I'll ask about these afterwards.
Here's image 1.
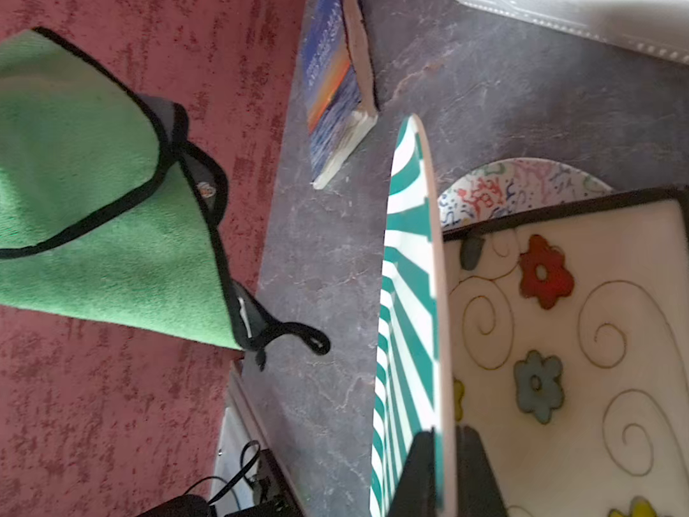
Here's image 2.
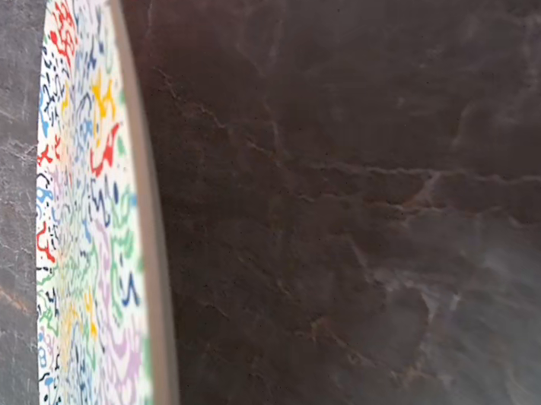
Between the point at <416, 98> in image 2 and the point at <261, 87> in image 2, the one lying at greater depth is the point at <261, 87> in image 2.
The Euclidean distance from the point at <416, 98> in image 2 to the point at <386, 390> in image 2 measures 8.3 cm.
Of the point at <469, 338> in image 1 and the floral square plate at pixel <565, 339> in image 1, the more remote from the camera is the point at <469, 338> in image 1.
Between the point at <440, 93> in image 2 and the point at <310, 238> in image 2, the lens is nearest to the point at <440, 93> in image 2.
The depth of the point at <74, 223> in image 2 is 16.6 cm.
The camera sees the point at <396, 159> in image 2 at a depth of 16.6 cm.
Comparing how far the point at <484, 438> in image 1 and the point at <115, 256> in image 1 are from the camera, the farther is the point at <115, 256> in image 1.
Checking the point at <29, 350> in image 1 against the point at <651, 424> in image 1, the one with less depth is the point at <651, 424> in image 1.
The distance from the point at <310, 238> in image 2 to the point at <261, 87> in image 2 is 5.4 cm.
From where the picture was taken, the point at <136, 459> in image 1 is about 81.9 cm away.
